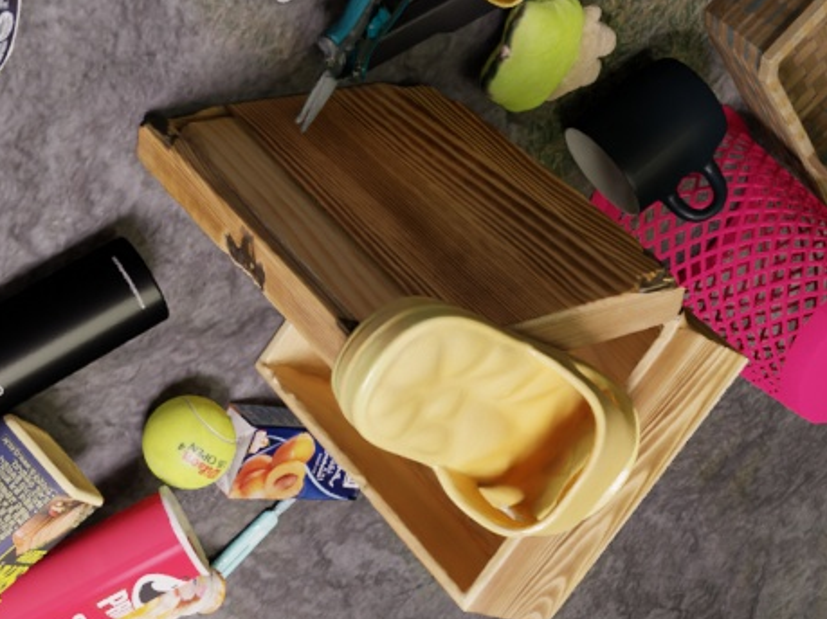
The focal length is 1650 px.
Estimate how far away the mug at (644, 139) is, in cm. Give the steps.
Opposite edges: (642, 59), (642, 211)
Physical span parallel to the image plane ≈ 11.4 cm
Span in pixels = 211 - 59 = 152 px
Depth = focal length · physical span / span in pixels = 1650 · 11.4 / 152 = 123.8 cm
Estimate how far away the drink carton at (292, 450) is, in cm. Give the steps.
Opposite edges: (216, 483), (357, 483)
Physical span parallel to the image plane ≈ 10.7 cm
Span in pixels = 357 - 216 = 141 px
Depth = focal length · physical span / span in pixels = 1650 · 10.7 / 141 = 125.2 cm
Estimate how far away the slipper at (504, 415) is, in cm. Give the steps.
Opposite edges: (364, 320), (610, 501)
Physical span parallel to the image plane ≈ 16.3 cm
Span in pixels = √((610 - 364)² + (501 - 320)²) = 305 px
Depth = focal length · physical span / span in pixels = 1650 · 16.3 / 305 = 88.2 cm
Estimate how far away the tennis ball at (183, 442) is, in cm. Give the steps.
Opposite edges: (141, 442), (237, 442)
Physical span parallel to the image plane ≈ 6.7 cm
Span in pixels = 237 - 141 = 96 px
Depth = focal length · physical span / span in pixels = 1650 · 6.7 / 96 = 115.2 cm
